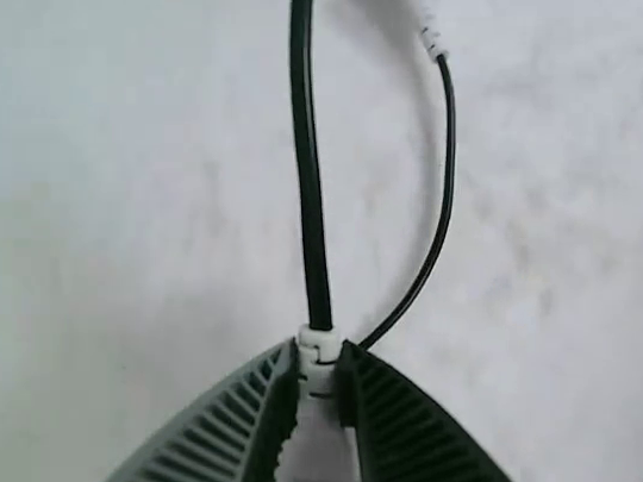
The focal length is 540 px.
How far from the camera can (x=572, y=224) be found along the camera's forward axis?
18.5 centimetres

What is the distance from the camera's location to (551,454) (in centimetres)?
16.1

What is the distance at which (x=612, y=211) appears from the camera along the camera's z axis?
185 millimetres

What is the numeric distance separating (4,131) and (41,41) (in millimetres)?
47

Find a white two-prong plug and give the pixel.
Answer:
[318, 454]

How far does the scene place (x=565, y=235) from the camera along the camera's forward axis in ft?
0.605

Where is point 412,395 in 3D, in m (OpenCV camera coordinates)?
(0.018, 0.031, 0.108)

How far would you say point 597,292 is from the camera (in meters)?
0.176

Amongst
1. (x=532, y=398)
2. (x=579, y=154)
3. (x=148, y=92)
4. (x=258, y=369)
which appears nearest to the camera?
(x=258, y=369)

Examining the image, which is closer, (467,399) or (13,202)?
(467,399)

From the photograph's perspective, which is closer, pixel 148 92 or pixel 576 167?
pixel 576 167

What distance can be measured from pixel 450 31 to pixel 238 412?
0.180 metres

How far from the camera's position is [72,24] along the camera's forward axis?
25.1cm

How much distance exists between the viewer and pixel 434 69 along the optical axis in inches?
8.47

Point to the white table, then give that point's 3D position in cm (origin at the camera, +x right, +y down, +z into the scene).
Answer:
[97, 211], at (-8.8, -1.2, 21.4)

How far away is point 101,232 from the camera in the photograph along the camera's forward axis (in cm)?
21.0

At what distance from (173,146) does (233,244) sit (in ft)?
0.167

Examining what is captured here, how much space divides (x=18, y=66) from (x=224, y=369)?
170mm

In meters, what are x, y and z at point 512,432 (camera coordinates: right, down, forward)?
(0.060, 0.060, 0.165)
